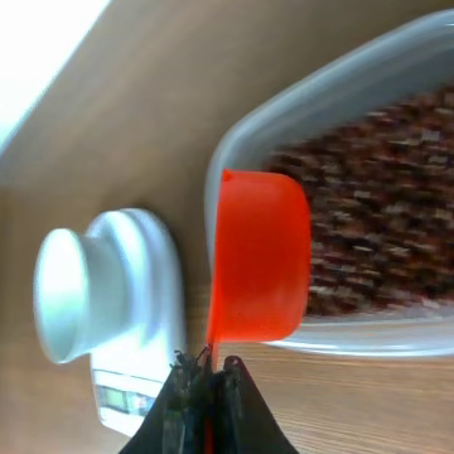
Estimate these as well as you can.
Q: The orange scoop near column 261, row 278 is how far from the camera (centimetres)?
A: Around 9.7 centimetres
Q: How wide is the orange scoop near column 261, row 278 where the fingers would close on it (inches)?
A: Around 0.9 inches
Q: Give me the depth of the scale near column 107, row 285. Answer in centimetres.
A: Around 34.4 centimetres
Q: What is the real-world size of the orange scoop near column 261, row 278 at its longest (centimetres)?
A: Around 4.4 centimetres
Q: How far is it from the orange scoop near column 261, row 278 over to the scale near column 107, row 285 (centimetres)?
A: Around 27.0 centimetres
